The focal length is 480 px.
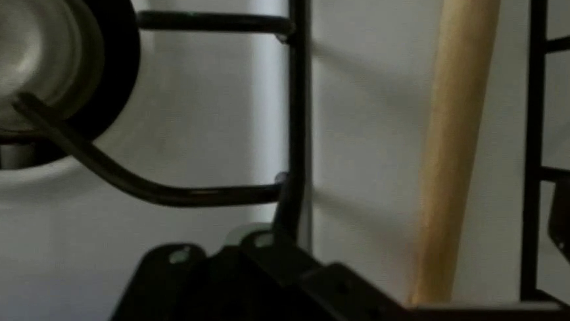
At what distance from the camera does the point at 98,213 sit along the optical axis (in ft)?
0.698

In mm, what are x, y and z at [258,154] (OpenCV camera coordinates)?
(-11, -3, 212)

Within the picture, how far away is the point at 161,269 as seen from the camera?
10.8 cm

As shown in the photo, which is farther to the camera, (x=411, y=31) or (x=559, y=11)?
(x=559, y=11)

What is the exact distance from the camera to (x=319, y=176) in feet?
0.648

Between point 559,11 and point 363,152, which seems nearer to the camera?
point 363,152

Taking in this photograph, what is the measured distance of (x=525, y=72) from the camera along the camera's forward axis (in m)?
0.204

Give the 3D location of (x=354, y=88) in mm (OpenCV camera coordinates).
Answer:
(29, -29, 194)

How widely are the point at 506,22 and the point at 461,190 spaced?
76 millimetres

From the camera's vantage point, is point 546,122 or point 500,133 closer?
point 500,133

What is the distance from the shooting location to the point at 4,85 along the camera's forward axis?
18.7 centimetres

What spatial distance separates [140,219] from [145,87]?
56mm

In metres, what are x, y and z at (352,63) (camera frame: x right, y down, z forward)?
(0.028, -0.039, 0.193)

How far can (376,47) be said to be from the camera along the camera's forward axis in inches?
7.61

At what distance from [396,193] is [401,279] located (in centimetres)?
3.7

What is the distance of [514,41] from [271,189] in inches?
4.97

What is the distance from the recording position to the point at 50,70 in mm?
189

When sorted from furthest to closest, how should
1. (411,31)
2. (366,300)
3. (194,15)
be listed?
(411,31) → (194,15) → (366,300)

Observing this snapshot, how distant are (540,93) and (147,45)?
0.171 m

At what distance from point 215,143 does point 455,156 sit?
0.335ft

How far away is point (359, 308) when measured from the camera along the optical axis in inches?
3.39

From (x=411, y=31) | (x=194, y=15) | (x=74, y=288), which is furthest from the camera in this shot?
(x=74, y=288)

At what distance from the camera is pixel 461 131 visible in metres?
0.191
